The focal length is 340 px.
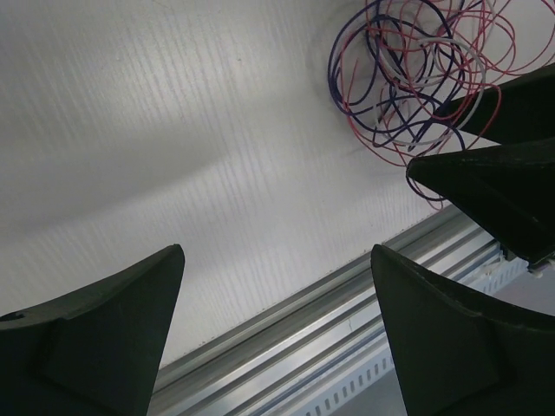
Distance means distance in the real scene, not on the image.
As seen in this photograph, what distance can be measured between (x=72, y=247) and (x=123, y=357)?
124 mm

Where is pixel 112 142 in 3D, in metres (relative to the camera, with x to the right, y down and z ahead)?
(-0.084, -0.041, 0.183)

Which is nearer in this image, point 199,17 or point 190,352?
point 199,17

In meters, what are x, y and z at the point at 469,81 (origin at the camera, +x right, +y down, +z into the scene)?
(0.163, -0.111, 0.266)

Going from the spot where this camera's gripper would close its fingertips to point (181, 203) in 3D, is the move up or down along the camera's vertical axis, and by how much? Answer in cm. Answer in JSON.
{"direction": "up", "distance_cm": 2.7}

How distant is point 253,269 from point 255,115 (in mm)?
111

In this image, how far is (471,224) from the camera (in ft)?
1.173

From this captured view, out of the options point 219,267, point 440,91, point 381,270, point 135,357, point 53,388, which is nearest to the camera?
point 53,388

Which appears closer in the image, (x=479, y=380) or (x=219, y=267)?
(x=479, y=380)

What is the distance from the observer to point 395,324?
11.6 cm

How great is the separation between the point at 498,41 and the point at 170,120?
0.275 m

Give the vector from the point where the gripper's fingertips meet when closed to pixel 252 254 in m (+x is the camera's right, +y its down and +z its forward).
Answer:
(-0.010, 0.009, 0.099)

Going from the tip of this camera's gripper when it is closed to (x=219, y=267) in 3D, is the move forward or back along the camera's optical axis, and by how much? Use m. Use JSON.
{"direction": "forward", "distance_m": 0.091}

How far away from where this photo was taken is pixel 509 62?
0.938 ft

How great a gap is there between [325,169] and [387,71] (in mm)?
83

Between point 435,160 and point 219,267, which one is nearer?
point 435,160

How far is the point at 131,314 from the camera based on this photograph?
0.099m

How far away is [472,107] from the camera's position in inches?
8.31

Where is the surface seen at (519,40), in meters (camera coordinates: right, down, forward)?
(0.218, -0.154, 0.281)

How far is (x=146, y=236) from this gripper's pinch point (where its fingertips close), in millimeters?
95

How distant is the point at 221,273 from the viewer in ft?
0.798

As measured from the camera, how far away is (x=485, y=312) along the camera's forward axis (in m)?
0.073

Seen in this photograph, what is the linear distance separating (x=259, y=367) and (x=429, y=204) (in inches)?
8.48

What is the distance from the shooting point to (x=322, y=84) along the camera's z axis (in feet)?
0.729

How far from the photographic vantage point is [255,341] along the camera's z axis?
284 millimetres

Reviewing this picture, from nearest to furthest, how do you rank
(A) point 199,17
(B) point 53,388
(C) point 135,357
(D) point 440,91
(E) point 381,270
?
(B) point 53,388
(C) point 135,357
(E) point 381,270
(A) point 199,17
(D) point 440,91

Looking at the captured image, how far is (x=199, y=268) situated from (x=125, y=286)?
0.138 metres
